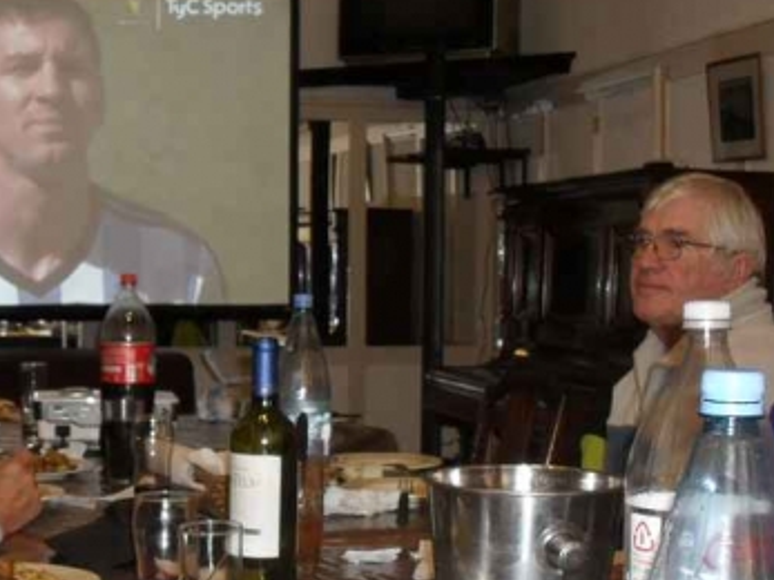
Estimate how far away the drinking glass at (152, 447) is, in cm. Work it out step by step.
Opposite edges: (159, 395), (146, 487)
Physical span ~ 17.1 cm
Span in the image = sqrt((159 - 146)**2 + (487 - 395)**2) = 93 px
Focal length ~ 1500 px
Depth = focal length * physical span / span in the image = 1500 * 17.1 / 93 = 275.8 cm
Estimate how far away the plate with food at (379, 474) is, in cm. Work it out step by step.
Opposite edges: (330, 465), (442, 465)
Physical span ~ 21.6 cm
Span in the image = 442 - 330 = 112 px
Depth = focal length * physical span / span in the image = 1500 * 21.6 / 112 = 289.3 cm
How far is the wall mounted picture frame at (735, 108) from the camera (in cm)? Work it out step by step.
Opposite edges: (734, 57), (741, 161)
Physical span ~ 37.7 cm
Span in the image = sqrt((741 - 734)**2 + (161 - 57)**2) = 104 px
Depth = focal length * physical span / span in the image = 1500 * 37.7 / 104 = 543.8 cm
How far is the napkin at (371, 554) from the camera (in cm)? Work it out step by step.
Opposite edges: (341, 557), (401, 555)
Physical span ~ 8.9 cm
Span in the image = sqrt((401 - 341)**2 + (557 - 555)**2) = 60 px
Depth = focal length * physical span / span in the image = 1500 * 8.9 / 60 = 222.5 cm
